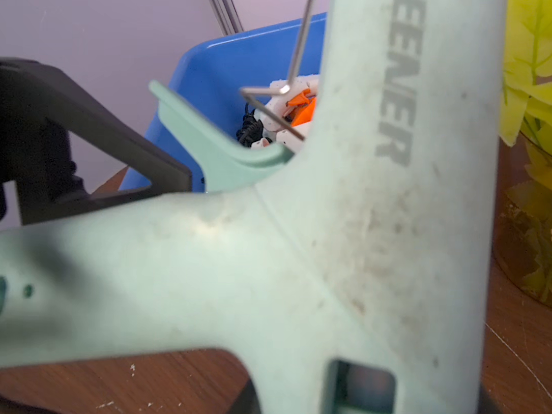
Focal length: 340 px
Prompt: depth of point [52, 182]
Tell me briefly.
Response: The camera sees point [52, 182] at a depth of 17.0 centimetres.

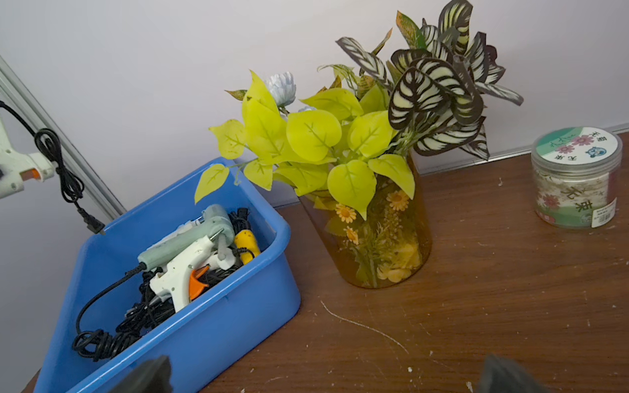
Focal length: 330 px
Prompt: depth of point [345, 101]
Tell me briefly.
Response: The camera sees point [345, 101] at a depth of 34.3 centimetres.

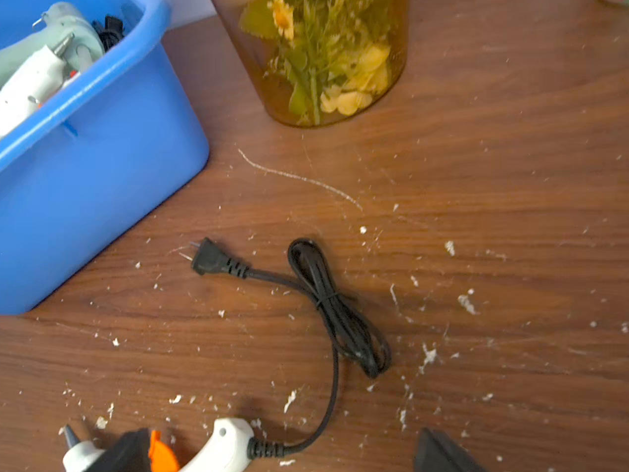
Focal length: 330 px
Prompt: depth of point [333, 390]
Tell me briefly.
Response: The camera sees point [333, 390] at a depth of 20.1 centimetres.

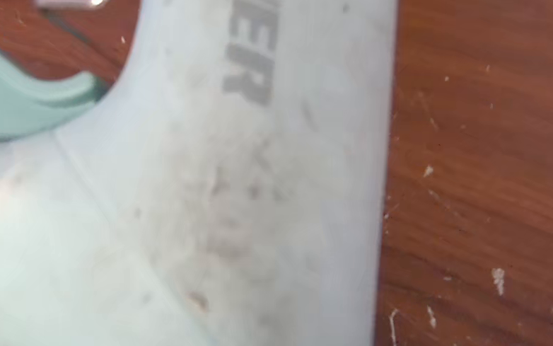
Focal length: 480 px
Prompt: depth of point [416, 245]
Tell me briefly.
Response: The camera sees point [416, 245] at a depth of 21.3 centimetres.

